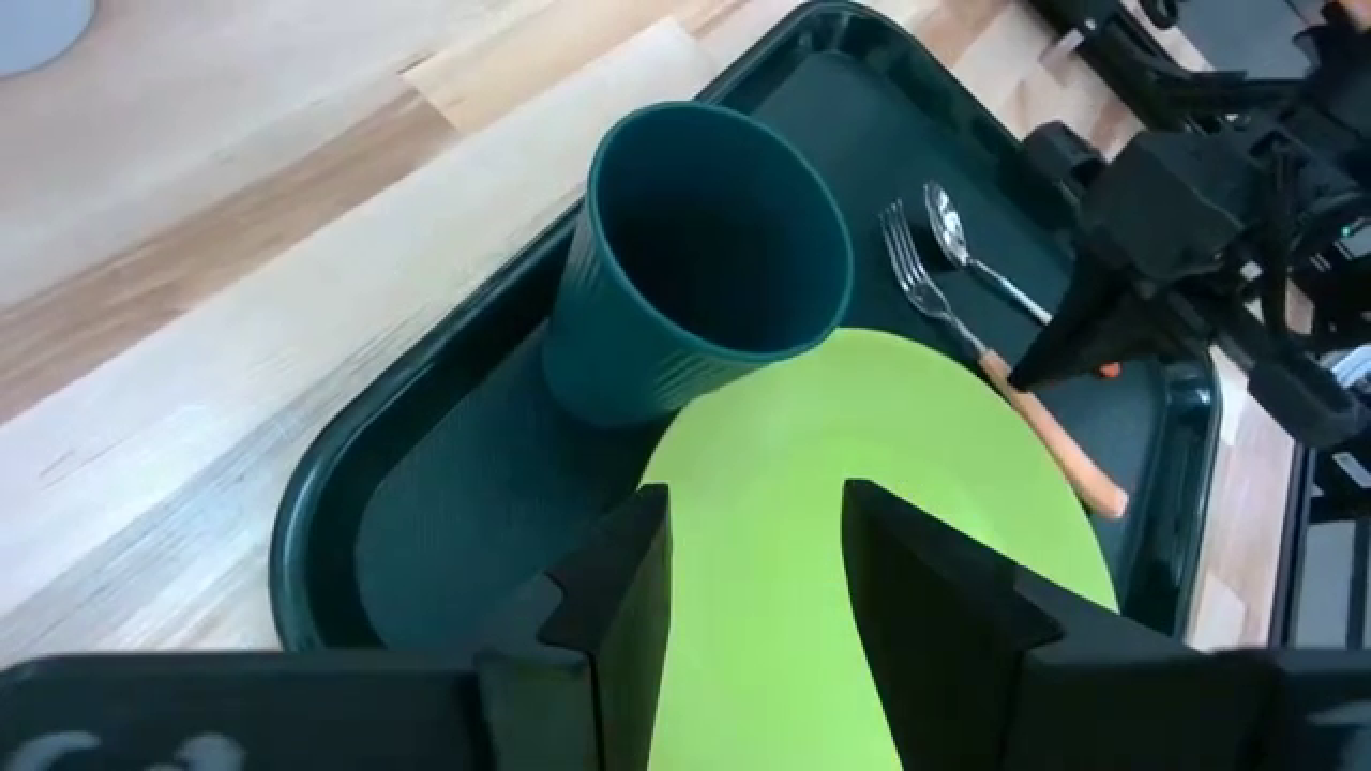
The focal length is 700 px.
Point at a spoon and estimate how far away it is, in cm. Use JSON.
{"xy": [945, 221], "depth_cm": 39.5}
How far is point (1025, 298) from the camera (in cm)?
41.2
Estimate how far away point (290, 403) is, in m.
0.230
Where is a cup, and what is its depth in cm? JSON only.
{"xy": [707, 277], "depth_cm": 26.1}
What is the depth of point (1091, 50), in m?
0.549
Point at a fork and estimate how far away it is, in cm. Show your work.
Position in the image: (1102, 493)
Endpoints: (878, 216), (1109, 517)
Span in the image = sqrt((1109 - 878)**2 + (517 - 216)**2) = 379 px
Actual span ~ 20.5 cm
Depth = focal length * actual span / span in the image = 700 * 20.5 / 379 = 37.9 cm
